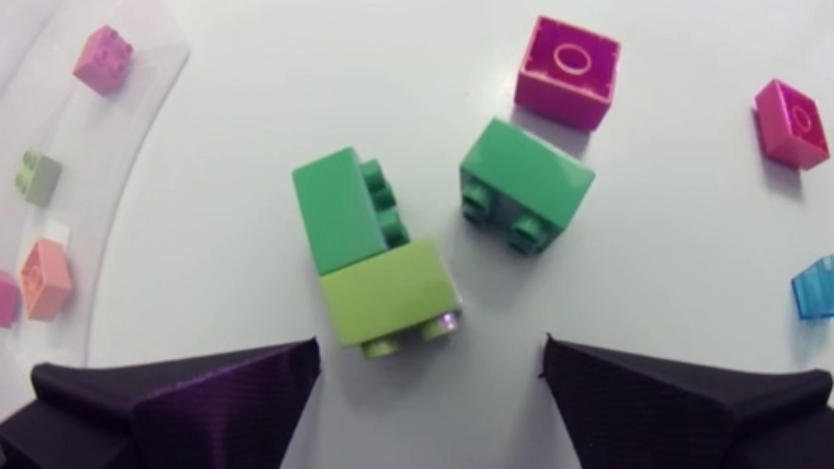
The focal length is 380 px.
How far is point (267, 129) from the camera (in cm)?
14.0
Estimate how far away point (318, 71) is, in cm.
14.3
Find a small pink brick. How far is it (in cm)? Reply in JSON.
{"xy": [566, 85], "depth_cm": 10.7}
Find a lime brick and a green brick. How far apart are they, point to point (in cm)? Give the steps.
Lime brick: pixel (389, 296), depth: about 9.0 cm
Green brick: pixel (527, 181), depth: about 9.3 cm
Offset across the image: about 4.4 cm
Depth offset = 9.3 - 9.0 = 0.3 cm
Straight-line distance = sqrt(offset across the image^2 + depth offset^2) = sqrt(4.4^2 + 0.3^2) = 4.4 cm
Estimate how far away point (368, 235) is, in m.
0.094
